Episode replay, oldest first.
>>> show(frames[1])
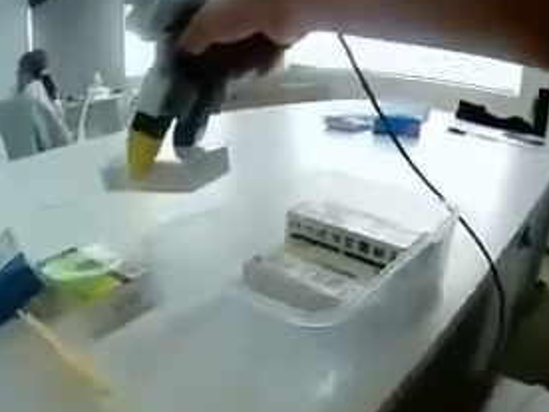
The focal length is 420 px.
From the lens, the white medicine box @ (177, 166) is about 33.7 cm away.
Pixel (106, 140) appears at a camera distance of 119.3 cm.
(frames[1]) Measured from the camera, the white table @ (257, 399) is 23.8 cm away.
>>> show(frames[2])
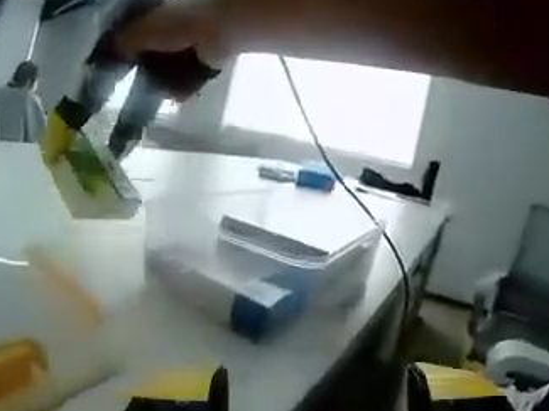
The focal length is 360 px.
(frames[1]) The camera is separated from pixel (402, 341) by 28.9 cm.
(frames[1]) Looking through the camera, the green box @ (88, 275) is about 33.7 cm away.
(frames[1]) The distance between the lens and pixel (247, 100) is 289.9 cm.
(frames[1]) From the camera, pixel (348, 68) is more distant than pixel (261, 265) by 214.9 cm.
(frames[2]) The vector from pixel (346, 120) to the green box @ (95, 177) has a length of 244.7 cm.
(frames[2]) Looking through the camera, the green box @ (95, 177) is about 27.4 cm away.
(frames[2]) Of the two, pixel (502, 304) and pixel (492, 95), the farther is pixel (492, 95).
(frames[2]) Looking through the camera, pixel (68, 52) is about 414.8 cm away.
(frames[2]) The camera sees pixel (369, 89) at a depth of 244.1 cm.
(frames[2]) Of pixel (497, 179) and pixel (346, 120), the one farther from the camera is pixel (346, 120).
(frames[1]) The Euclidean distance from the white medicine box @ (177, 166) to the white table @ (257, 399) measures 19.3 cm.
